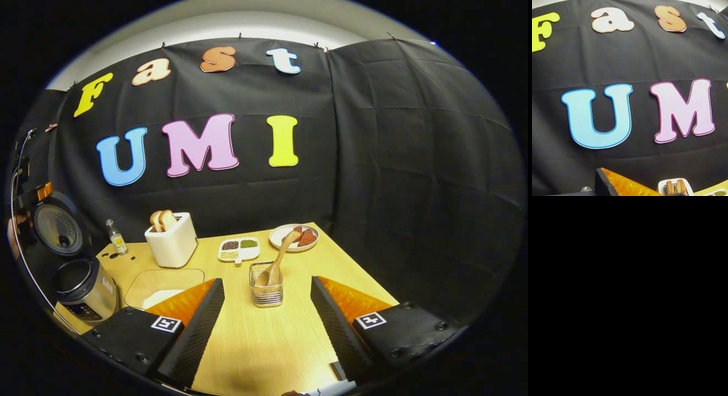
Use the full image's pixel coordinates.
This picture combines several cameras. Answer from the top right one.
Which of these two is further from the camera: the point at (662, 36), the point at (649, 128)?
the point at (662, 36)
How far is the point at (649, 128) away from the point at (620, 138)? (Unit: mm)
133 mm
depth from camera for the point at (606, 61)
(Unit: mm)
671 mm
